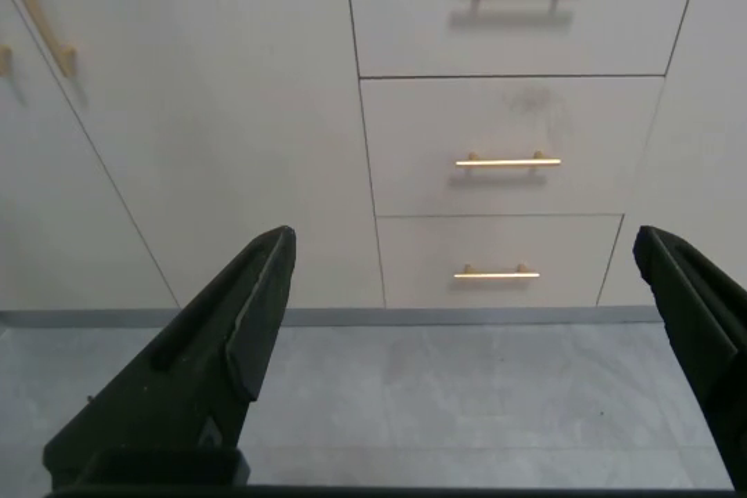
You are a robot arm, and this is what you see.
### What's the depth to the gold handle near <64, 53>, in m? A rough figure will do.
0.57

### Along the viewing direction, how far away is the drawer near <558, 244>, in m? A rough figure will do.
0.77

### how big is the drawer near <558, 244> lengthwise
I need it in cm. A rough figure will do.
40

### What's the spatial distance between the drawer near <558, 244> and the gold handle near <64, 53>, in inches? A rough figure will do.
29

